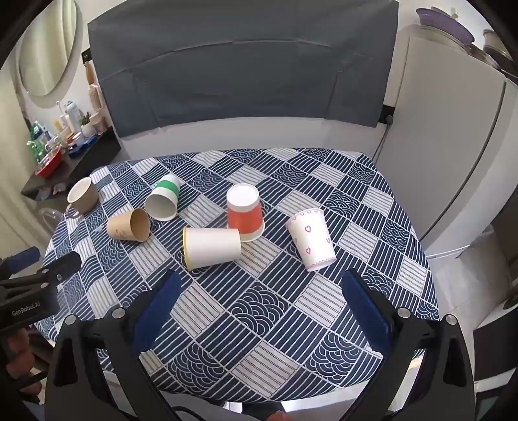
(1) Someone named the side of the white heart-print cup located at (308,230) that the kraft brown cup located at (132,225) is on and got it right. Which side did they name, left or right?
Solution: left
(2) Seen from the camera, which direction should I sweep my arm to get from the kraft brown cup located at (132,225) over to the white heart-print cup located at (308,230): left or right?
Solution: right
